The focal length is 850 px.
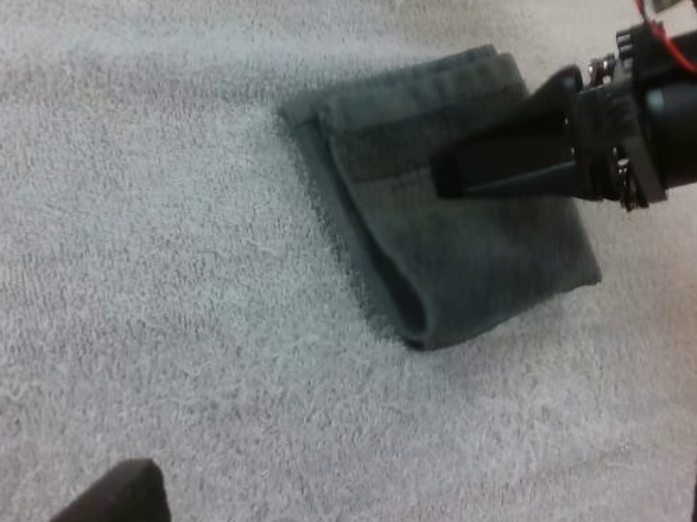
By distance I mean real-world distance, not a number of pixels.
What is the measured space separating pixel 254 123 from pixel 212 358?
12.0cm

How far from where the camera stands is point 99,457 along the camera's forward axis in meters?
0.324

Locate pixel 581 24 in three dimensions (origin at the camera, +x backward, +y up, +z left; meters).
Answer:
(-0.590, 0.165, -0.162)

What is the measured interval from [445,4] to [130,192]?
0.249m

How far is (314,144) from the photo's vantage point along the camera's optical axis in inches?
16.64

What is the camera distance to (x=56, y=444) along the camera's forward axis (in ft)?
1.041

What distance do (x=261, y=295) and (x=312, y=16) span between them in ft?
0.540

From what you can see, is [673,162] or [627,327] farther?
[627,327]

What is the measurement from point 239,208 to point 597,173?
160 mm

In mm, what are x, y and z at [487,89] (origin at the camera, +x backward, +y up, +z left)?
(-485, 98, -79)

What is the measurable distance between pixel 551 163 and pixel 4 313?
0.738 feet

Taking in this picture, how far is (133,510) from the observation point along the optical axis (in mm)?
89

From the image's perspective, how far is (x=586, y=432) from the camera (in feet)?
1.519

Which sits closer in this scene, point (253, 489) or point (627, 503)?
point (253, 489)

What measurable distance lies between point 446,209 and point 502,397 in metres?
0.102

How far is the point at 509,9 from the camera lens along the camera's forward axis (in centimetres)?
55.1

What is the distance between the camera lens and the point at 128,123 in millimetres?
377

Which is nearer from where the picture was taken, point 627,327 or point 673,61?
point 673,61

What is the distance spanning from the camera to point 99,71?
37.8 cm

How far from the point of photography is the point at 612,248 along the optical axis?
1.732ft

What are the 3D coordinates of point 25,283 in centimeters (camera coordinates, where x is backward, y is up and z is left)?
(-33.1, -0.9, 12.2)
